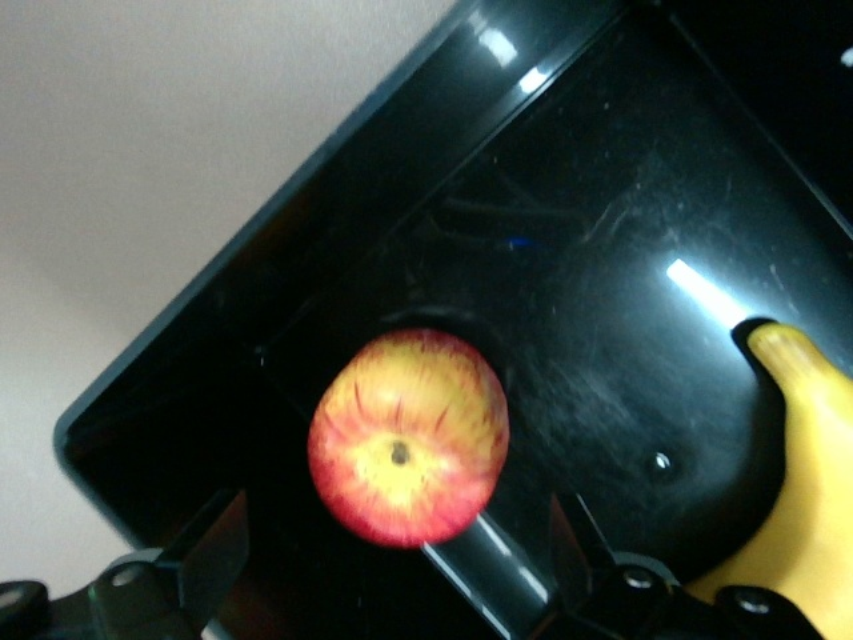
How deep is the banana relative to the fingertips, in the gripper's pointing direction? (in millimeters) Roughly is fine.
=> 20
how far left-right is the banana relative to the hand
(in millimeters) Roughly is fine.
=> right 144
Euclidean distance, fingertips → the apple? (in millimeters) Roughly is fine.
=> 33
